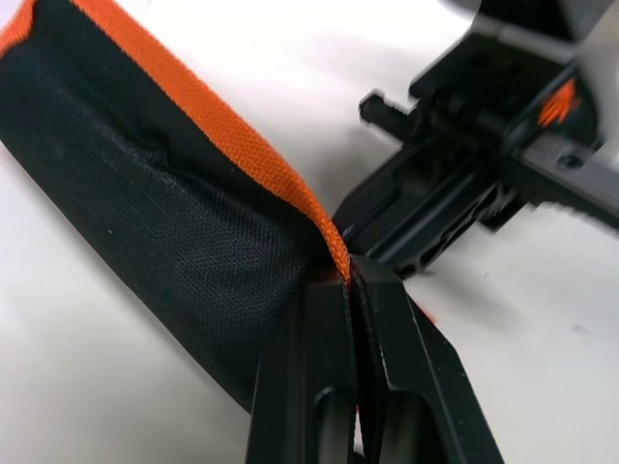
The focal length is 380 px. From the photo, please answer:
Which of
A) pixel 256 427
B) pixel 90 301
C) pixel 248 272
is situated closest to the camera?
pixel 256 427

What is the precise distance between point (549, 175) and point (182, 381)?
122 millimetres

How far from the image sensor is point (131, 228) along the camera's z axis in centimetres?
11.2

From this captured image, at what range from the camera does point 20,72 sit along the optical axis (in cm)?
13.8

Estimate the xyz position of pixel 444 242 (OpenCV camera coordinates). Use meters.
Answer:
(0.046, 0.004, 0.129)

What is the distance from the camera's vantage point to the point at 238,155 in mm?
101

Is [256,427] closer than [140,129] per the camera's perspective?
Yes

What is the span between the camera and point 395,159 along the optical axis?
0.433 feet

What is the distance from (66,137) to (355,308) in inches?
4.56

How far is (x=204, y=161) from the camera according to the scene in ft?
0.356

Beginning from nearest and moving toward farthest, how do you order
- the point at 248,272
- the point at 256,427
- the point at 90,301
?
the point at 256,427 → the point at 248,272 → the point at 90,301

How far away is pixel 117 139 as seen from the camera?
12.1 centimetres

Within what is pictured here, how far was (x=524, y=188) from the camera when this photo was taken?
0.376 feet

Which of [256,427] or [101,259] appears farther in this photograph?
[101,259]

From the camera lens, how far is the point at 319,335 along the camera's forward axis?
64 millimetres

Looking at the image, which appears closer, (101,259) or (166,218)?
(166,218)

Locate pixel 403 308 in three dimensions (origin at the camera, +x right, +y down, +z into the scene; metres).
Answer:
(0.017, 0.014, 0.068)

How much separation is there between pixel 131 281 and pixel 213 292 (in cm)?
3.8

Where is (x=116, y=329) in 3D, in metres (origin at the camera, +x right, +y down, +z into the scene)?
(-0.063, 0.032, 0.125)

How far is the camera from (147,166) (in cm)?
11.5

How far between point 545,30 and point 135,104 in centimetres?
12.5

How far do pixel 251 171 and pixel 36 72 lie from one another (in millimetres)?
100

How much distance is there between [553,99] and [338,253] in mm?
78
